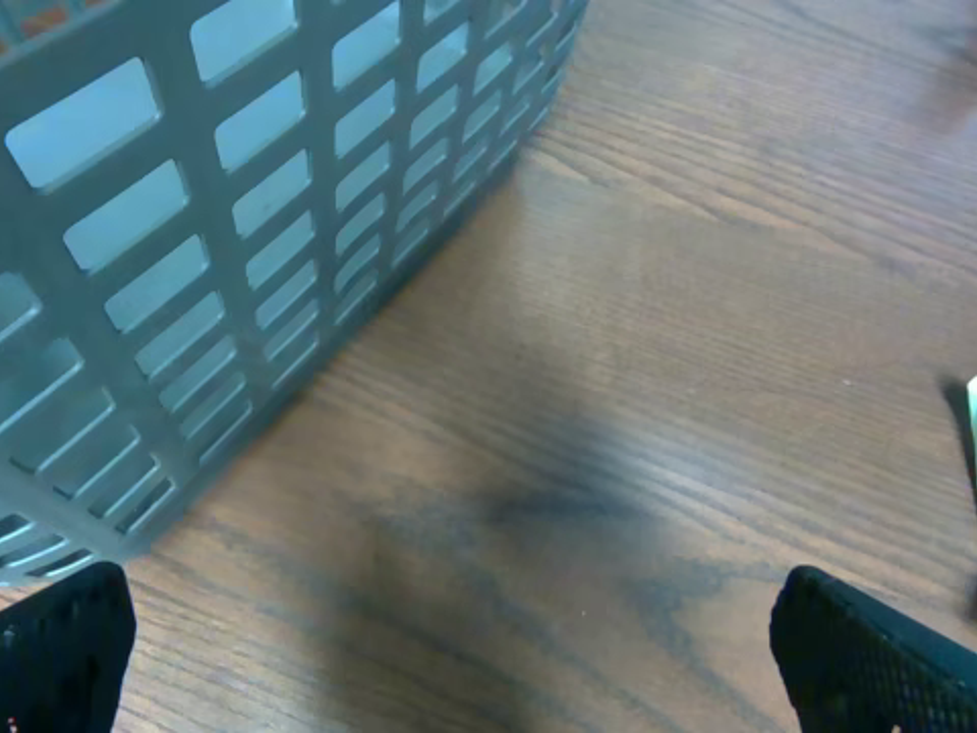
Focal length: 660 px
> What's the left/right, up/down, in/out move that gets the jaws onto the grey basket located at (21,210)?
7 centimetres to the left / 5 centimetres up / 4 centimetres forward
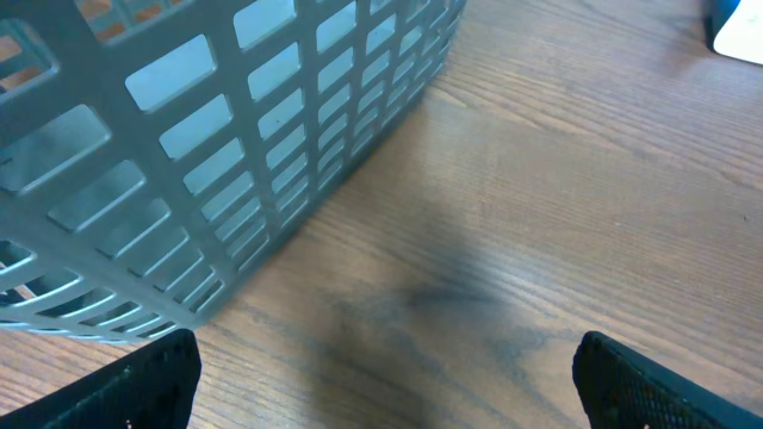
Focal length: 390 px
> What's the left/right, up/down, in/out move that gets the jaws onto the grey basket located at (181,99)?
6 centimetres to the left / 5 centimetres up / 5 centimetres forward
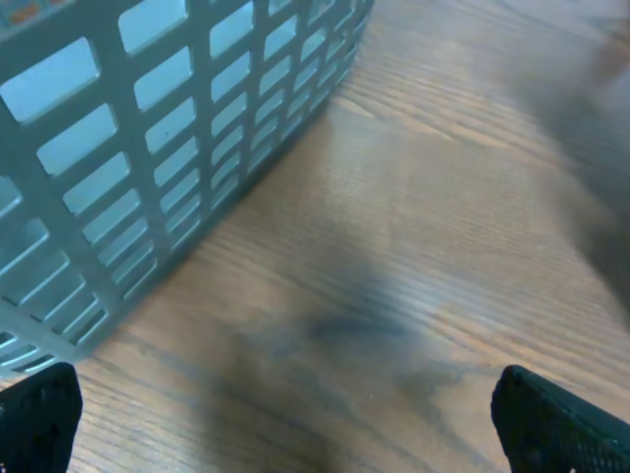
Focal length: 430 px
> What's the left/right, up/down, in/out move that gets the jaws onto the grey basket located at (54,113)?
6 centimetres to the left / 5 centimetres up / 5 centimetres forward
